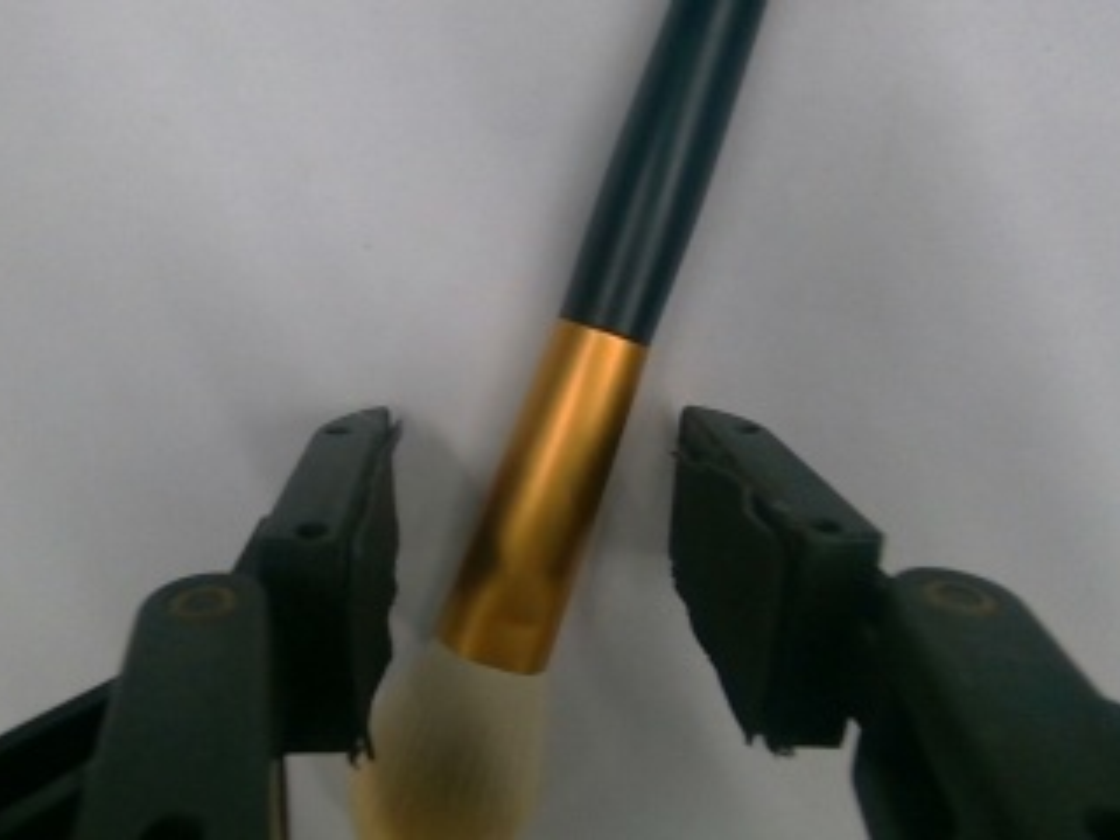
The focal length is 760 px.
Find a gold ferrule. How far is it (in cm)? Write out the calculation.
Location: (519, 561)
Opposite edges: (483, 664), (612, 338)
Span in the image = sqrt((612 - 483)^2 + (664 - 338)^2) = 351 px
True span ≈ 4.6 cm
Distance from the camera = focal length * true span / span in the image = 760 * 4.6 / 351 = 10.0 cm
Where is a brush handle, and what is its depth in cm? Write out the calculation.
Location: (645, 215)
Opposite edges: (617, 144), (709, 176)
Span in the image = sqrt((709 - 617)^2 + (176 - 144)^2) = 97 px
True span ≈ 1.2 cm
Distance from the camera = focal length * true span / span in the image = 760 * 1.2 / 97 = 9.4 cm
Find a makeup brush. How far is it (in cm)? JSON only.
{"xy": [449, 778], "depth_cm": 10.2}
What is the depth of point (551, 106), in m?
0.10
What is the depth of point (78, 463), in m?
0.11
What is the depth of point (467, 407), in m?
0.11
